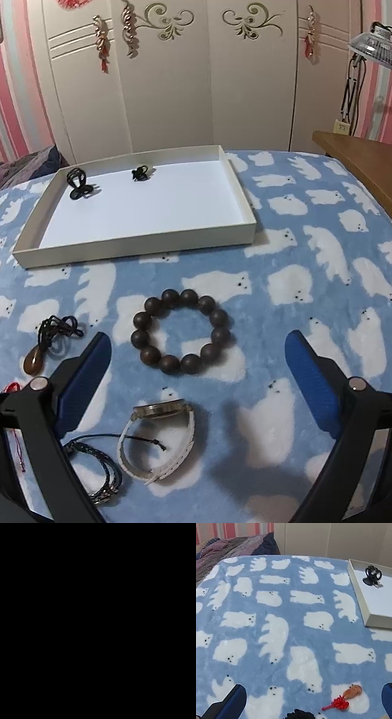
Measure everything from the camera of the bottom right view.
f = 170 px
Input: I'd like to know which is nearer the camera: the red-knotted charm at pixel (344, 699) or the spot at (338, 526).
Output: The red-knotted charm at pixel (344, 699) is closest.
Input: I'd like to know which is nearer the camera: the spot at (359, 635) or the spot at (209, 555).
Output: The spot at (359, 635) is closest.
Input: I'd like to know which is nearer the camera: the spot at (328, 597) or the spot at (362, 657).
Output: The spot at (362, 657) is closest.
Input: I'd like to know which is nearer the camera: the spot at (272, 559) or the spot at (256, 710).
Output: The spot at (256, 710) is closest.
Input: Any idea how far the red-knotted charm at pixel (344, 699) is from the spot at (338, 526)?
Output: Roughly 1138 mm.
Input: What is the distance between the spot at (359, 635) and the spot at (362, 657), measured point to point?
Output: Straight line: 52 mm.
